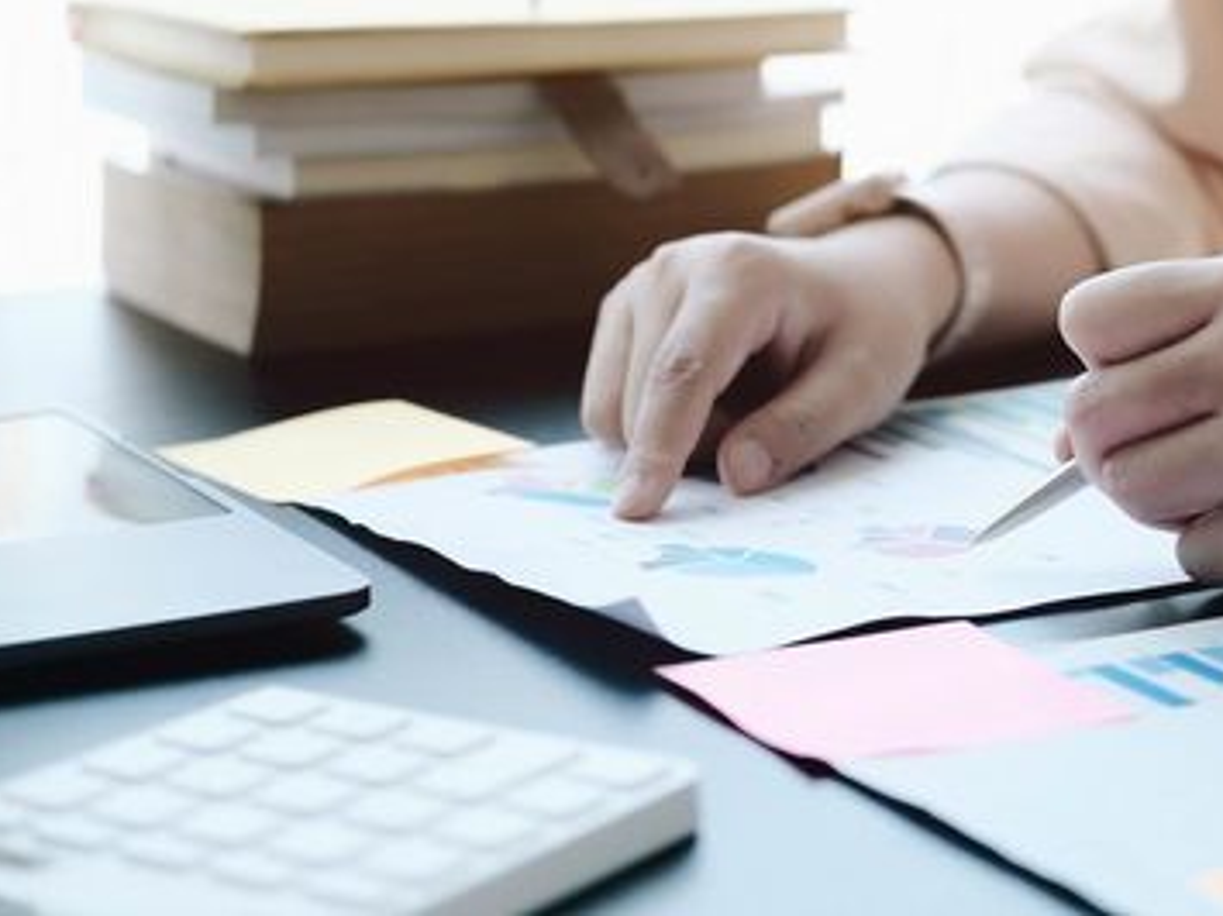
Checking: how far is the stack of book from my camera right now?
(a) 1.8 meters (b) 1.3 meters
b
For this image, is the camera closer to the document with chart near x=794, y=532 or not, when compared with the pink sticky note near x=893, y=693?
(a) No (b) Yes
a
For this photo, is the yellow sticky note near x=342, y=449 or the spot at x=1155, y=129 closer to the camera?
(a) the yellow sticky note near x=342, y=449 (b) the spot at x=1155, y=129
a
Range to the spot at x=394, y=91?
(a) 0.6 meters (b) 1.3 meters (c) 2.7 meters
b
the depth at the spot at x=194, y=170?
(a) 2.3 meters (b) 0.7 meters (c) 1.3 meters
c
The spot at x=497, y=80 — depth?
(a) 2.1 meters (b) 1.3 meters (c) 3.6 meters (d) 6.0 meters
b
